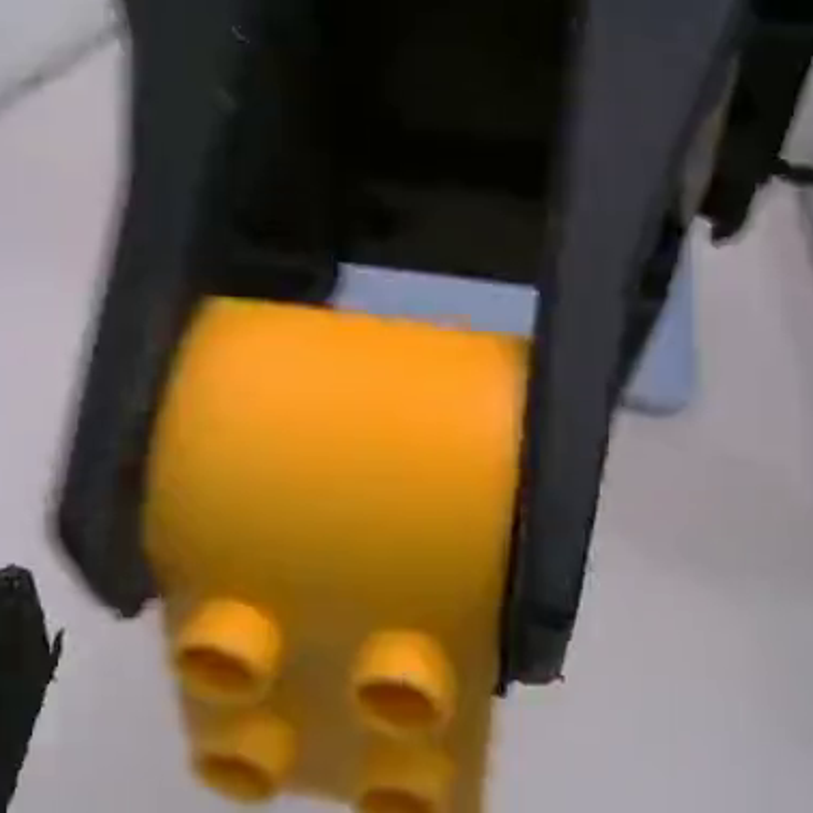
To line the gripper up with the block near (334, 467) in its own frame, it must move 2.8 centimetres up.
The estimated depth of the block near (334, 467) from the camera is 7.3 centimetres.
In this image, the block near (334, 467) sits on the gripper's left.
